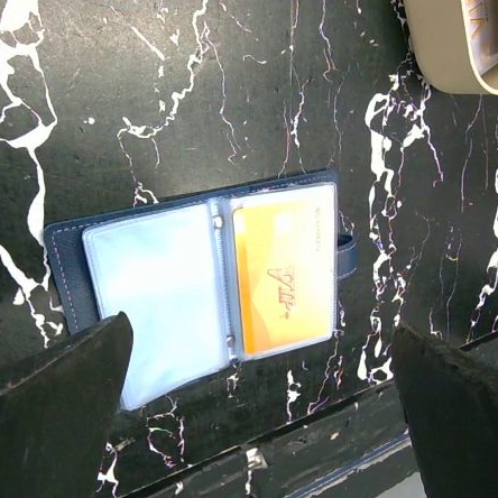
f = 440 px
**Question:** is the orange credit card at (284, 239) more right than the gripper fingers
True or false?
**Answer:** true

